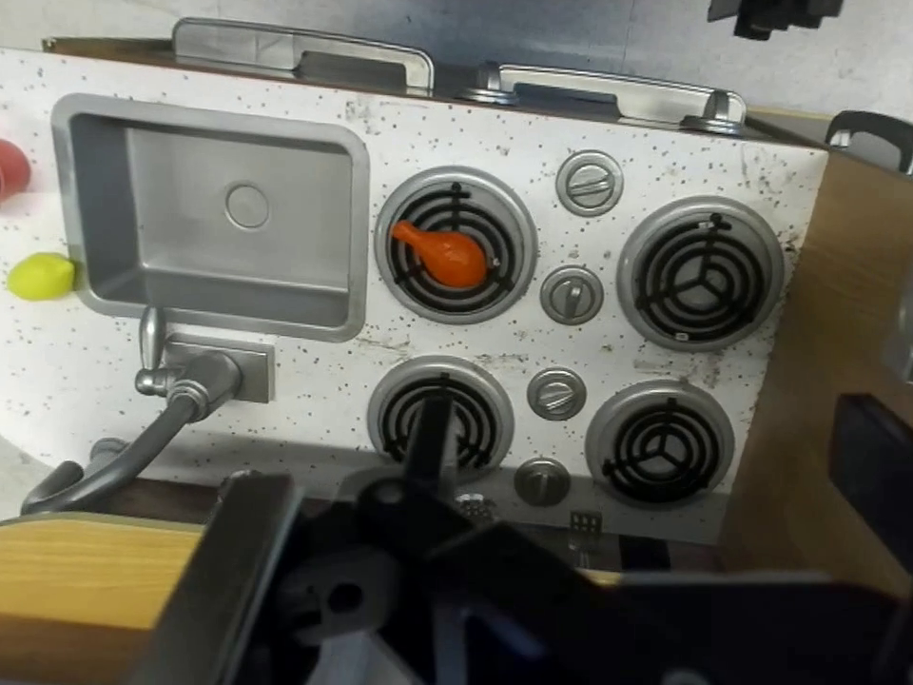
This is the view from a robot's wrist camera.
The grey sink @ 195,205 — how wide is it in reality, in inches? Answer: 9.8
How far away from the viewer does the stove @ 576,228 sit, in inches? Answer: 22.2
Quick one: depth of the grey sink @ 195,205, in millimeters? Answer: 639
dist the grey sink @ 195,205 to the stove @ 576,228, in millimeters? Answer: 354
